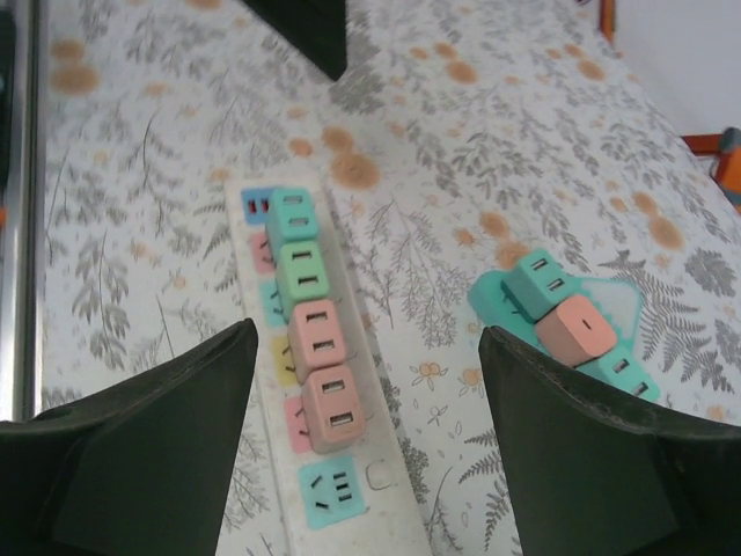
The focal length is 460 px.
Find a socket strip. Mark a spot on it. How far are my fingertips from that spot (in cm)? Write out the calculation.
Where the fingertips would meet: pixel (367, 334), depth ≈ 14.9 cm
Socket strip: pixel (389, 527), depth ≈ 26.4 cm
Forward = object depth − fingertip depth = 26.4 − 14.9 = 11.5 cm
Right of the fingertips ≈ 1.2 cm
Down from the fingertips ≈ 12.8 cm
Total distance = √(forward² + right² + down²) = √(11.5² + 1.2² + 12.8²) = 17.2 cm
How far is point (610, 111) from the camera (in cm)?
57.7
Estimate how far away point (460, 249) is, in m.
0.414
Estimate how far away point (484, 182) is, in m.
0.464
